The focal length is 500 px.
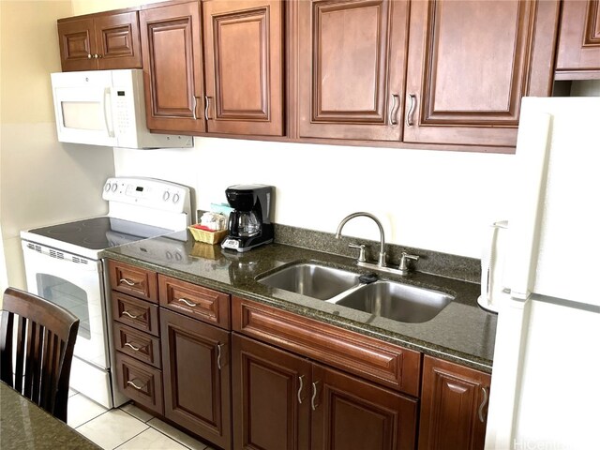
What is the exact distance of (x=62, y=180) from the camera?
122 inches

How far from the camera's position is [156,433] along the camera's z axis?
249 cm

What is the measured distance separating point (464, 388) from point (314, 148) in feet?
4.23

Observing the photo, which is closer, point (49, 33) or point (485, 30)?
point (485, 30)

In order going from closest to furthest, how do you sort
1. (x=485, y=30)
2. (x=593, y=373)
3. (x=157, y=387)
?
(x=593, y=373), (x=485, y=30), (x=157, y=387)

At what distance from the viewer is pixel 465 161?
76.9 inches

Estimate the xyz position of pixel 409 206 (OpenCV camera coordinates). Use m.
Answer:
(0.47, -0.08, 2.14)

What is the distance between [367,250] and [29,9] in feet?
7.50

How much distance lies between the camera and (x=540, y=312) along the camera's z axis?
3.87 ft

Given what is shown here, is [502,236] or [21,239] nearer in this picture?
[502,236]

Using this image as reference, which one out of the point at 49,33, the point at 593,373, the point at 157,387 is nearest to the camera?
the point at 593,373

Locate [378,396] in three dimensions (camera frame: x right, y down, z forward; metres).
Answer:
(0.26, 0.57, 1.66)

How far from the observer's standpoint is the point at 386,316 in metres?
2.13

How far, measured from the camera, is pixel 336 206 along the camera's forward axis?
235 centimetres

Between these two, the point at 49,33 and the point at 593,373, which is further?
the point at 49,33

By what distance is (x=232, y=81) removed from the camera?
2168 millimetres

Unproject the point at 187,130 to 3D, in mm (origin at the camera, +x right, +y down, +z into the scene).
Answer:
(-541, -455, 2414)

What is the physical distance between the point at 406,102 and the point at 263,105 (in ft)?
2.10

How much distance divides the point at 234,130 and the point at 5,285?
1.81 m

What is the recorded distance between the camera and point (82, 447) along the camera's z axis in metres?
1.11

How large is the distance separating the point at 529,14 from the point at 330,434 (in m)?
1.52

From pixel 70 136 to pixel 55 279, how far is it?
0.83 meters

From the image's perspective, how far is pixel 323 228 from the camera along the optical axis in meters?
2.42
